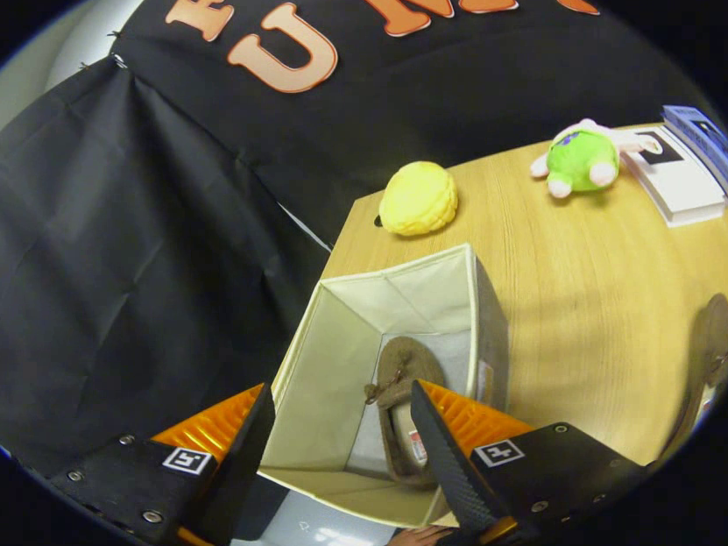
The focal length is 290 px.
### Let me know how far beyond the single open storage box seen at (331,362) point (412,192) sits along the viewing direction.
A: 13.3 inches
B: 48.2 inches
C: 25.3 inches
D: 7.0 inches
D: 7.0 inches

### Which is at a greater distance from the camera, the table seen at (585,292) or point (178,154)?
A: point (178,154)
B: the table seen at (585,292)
A: point (178,154)

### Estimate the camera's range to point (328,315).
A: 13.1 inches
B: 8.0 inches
A: 13.1 inches

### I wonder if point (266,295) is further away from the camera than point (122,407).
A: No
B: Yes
B: Yes

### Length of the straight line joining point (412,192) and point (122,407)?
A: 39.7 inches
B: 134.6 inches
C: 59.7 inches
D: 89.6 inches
A: 39.7 inches

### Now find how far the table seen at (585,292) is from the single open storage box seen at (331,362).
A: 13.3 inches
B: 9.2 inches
A: 13.3 inches

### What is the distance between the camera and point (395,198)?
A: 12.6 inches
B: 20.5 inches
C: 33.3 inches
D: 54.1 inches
B: 20.5 inches

